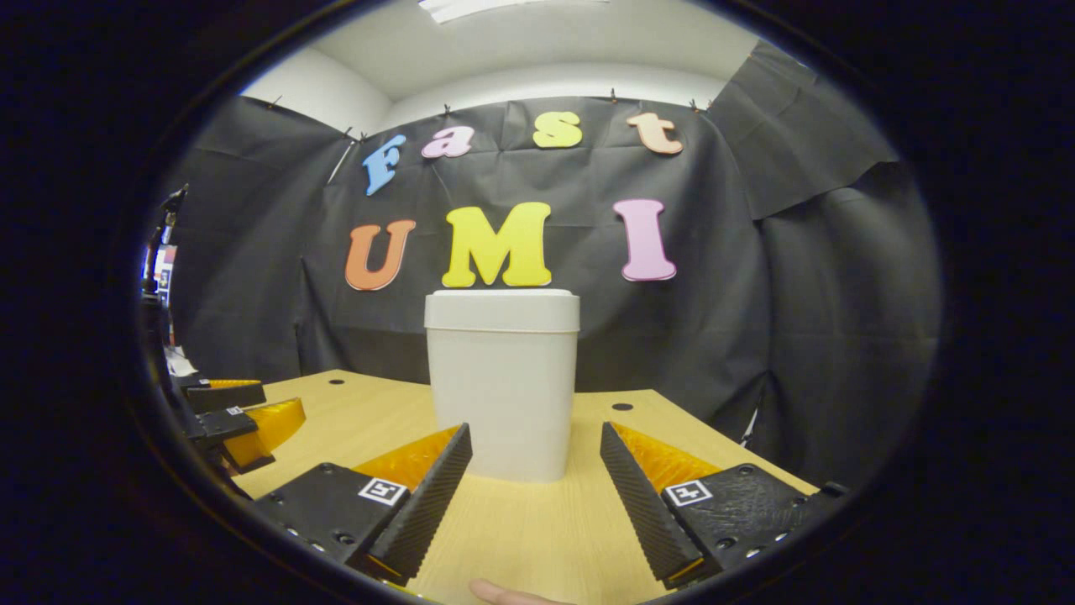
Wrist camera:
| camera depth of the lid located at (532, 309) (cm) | 29 |
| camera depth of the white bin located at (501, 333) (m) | 0.30 |
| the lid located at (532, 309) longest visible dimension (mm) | 185 |
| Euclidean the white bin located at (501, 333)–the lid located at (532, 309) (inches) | 2 |
